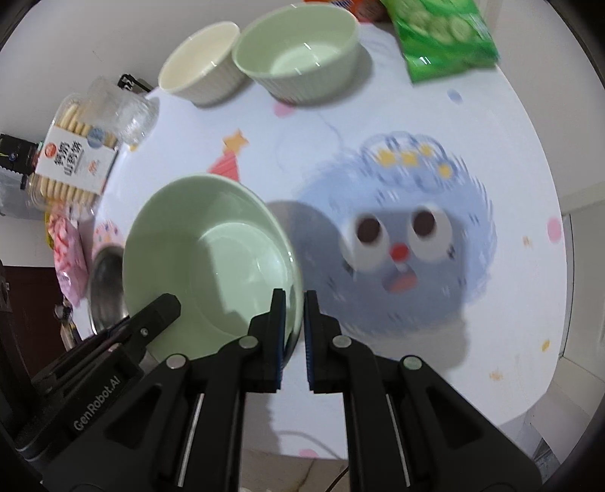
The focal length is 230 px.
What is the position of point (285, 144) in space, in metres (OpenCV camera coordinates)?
(-0.006, -0.085, 0.199)

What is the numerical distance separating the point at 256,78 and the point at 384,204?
14.4cm

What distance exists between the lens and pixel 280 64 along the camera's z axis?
20.7 centimetres

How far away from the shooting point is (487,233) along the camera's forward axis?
139mm

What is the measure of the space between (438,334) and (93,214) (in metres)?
0.53

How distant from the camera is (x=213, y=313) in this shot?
156 millimetres

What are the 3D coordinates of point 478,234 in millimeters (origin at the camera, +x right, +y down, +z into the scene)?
(148, -2, 142)

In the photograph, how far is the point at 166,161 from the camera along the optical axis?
0.819 ft

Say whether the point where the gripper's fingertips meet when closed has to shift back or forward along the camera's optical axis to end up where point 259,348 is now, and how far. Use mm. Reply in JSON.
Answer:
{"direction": "back", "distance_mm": 56}

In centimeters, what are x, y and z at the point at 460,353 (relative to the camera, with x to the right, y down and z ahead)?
(14.0, 9.7, 13.9)

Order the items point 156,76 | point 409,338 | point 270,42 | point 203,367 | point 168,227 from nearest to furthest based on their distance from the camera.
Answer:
1. point 203,367
2. point 168,227
3. point 409,338
4. point 270,42
5. point 156,76

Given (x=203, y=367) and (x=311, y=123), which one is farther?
(x=311, y=123)

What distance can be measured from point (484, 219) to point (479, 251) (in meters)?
0.03

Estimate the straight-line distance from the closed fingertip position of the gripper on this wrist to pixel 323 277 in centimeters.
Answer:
5.7

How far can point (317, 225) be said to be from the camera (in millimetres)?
185

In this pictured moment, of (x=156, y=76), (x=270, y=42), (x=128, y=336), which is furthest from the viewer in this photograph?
(x=156, y=76)

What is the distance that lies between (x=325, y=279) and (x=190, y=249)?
10.5cm

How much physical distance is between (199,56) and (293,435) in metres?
0.46

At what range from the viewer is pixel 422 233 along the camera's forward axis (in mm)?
158

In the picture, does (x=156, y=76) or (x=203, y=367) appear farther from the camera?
(x=156, y=76)

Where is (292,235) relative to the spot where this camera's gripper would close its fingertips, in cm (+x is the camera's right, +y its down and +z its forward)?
(-0.2, -3.8, 6.2)

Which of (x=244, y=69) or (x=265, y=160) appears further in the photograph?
(x=265, y=160)

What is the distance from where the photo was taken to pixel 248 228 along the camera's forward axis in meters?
0.15

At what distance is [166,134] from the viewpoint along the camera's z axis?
25.6 cm

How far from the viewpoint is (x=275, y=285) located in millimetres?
145

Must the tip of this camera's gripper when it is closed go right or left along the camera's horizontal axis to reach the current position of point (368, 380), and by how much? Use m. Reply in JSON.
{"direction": "right", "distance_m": 0.021}

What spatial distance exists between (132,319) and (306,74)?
0.660ft
